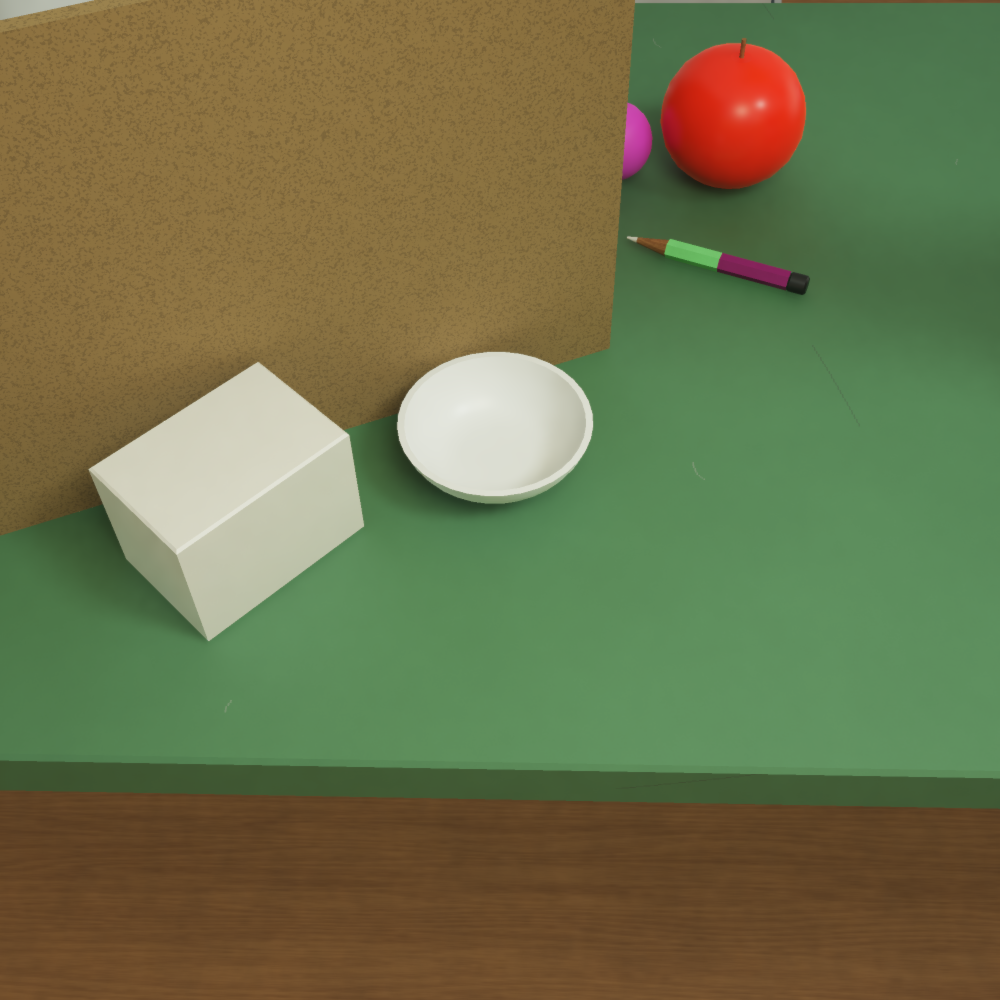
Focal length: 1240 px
- In terms of depth, which comes first from the camera: the block at (231, 497) or the pencil at (727, 264)?
- the block
- What's the camera depth reading for point (169, 574) in centimetres? A rough figure will do.
- about 48 centimetres
- Which object, the bowl at (495, 426) or point (960, 109), has more distance to the camera?
- point (960, 109)
- Give the depth of point (208, 822) relative to the camera. Answer in centimetres. A rough figure will do.
- about 137 centimetres
- I'd like to know how much farther point (399, 365) is than point (25, 371) from where the camera is. Answer in centimetres. A rough figure will do.
- about 8 centimetres
- the depth at point (125, 421) in centimetres? A rough figure will do.
- about 52 centimetres
- What's the camera's distance to point (110, 601) in centimetres? A rough figure will do.
- about 52 centimetres
- how far is the bowl at (495, 426) from the pencil at (727, 264) in real life
Answer in centimetres. A rough figure will do.
- about 16 centimetres
